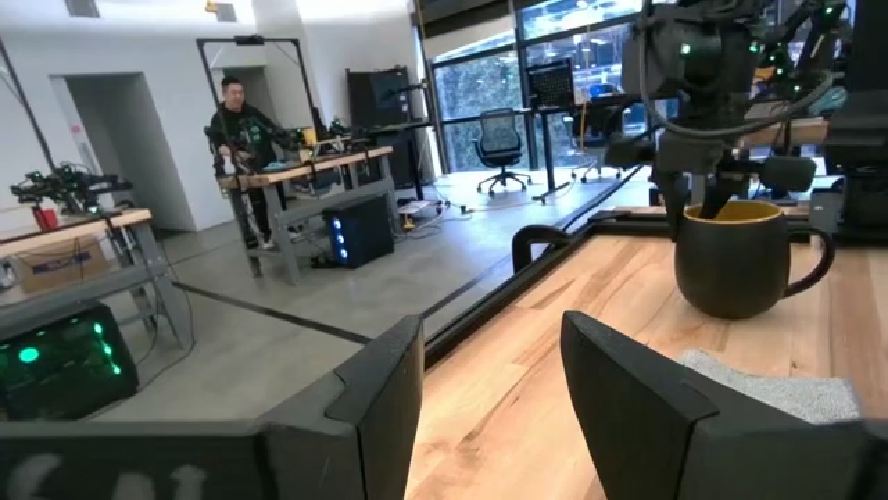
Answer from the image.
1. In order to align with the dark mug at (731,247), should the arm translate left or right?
Right.
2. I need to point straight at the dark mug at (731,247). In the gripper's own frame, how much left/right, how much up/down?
Right 25.9 cm / down 8.4 cm.
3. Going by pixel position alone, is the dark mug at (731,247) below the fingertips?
No.
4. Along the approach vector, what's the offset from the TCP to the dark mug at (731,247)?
30.7 cm.
